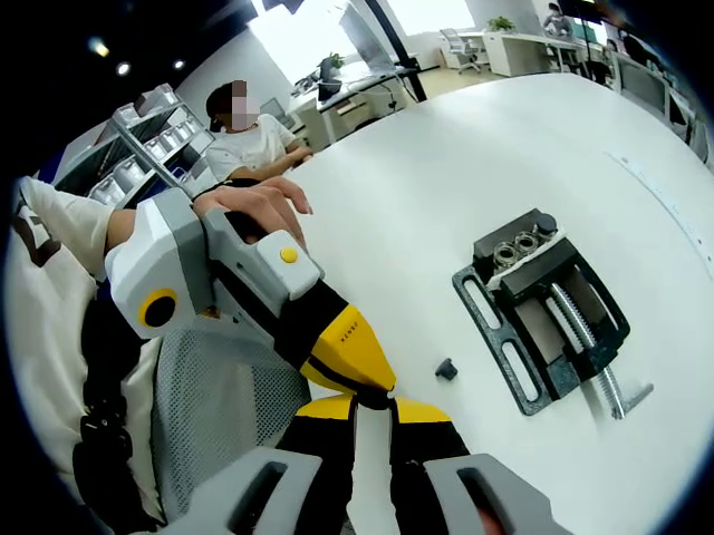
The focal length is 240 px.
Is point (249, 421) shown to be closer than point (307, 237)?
Yes

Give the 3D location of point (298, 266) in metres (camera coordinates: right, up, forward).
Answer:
(-0.032, 0.008, 0.105)

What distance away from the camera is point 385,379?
11.7 centimetres

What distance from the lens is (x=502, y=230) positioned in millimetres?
185

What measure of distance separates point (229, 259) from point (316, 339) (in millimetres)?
61

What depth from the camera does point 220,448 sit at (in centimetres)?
16.2

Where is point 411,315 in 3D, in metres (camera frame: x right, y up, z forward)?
(0.042, -0.031, 0.233)

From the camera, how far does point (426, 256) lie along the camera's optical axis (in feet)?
0.848

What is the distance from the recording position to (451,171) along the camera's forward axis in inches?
12.27

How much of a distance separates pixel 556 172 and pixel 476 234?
179 millimetres

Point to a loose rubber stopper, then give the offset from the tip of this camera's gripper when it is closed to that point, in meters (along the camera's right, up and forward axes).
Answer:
[446, 369], offset (0.061, -0.009, 0.056)

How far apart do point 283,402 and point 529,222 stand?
1.073ft

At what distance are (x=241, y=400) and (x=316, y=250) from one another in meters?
0.234

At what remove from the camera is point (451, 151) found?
33.6cm

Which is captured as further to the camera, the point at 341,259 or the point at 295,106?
the point at 295,106

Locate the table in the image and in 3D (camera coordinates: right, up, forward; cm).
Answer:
(446, 167), at (12.1, 18.1, 31.9)

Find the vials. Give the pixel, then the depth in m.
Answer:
(519, 246), 0.164 m

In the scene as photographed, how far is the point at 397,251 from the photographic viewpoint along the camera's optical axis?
11.01 inches

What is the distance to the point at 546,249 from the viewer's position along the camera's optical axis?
0.154 metres
